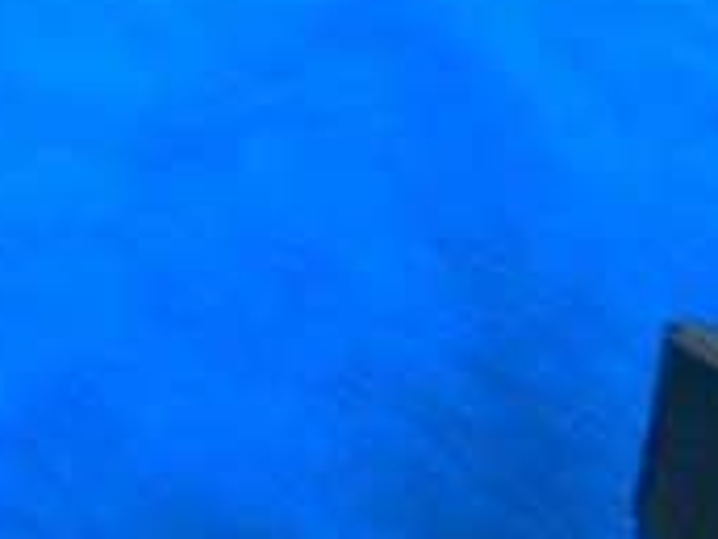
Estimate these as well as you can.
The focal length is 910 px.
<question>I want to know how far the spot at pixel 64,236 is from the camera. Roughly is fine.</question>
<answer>16 cm.</answer>
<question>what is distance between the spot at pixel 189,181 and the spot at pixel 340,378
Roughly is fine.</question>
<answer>5 cm.</answer>
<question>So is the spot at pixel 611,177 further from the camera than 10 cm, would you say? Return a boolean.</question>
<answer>True</answer>
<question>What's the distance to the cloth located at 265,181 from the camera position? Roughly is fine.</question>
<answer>17 cm.</answer>
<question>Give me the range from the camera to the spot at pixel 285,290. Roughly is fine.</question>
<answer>16 cm.</answer>
